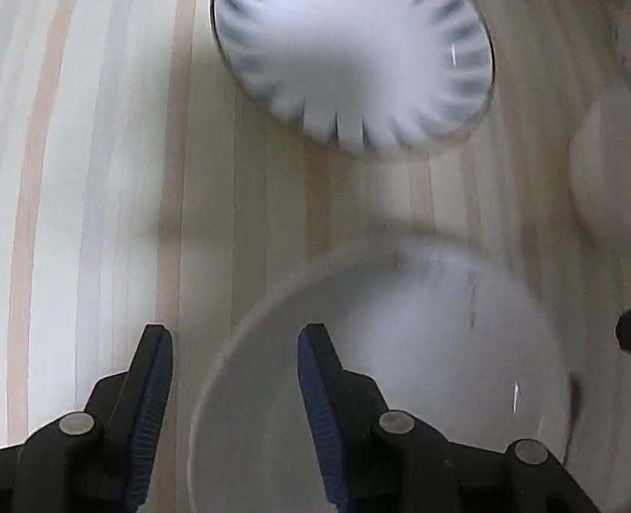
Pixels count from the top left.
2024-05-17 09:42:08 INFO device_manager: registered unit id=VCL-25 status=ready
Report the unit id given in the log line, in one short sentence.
The unit id is VCL-25.

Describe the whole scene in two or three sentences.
Two black gripper fingers with blue ridged inner pads reach in from the bottom of the view. Below them is a cloth with pale stripes, holding a plain white dish and, at the top, a white dish with a blue-grey pattern around its rim. Part of another pale, rounded object shows at the right edge.

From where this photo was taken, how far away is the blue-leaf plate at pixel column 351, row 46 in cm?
29.5 centimetres

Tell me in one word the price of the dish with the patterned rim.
Unknown

